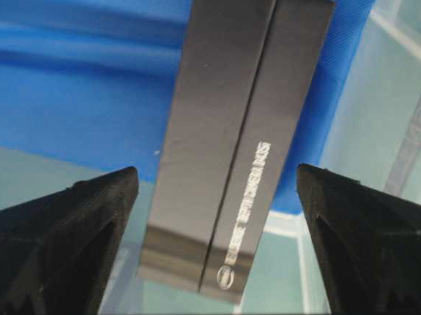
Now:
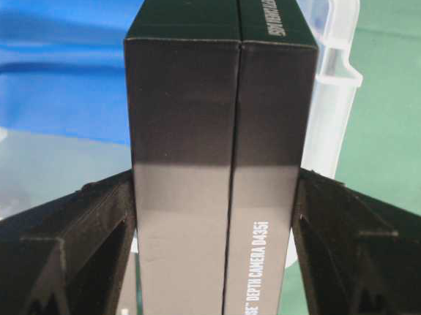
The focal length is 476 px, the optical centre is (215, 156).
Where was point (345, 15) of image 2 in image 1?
out of view
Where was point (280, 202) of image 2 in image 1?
moved
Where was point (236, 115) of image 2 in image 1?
moved
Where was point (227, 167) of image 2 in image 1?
moved
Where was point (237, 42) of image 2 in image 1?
moved
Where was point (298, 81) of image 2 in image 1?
moved
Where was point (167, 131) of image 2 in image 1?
moved
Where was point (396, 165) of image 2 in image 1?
out of view
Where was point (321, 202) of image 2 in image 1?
on the gripper
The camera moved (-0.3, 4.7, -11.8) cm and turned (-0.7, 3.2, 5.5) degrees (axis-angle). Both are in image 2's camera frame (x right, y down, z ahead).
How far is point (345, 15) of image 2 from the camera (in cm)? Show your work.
In image 1: out of view, so can't triangulate
Depth: about 25.6 cm
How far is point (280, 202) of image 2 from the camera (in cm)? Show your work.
In image 1: it moved, so can't triangulate
Depth: about 14.1 cm
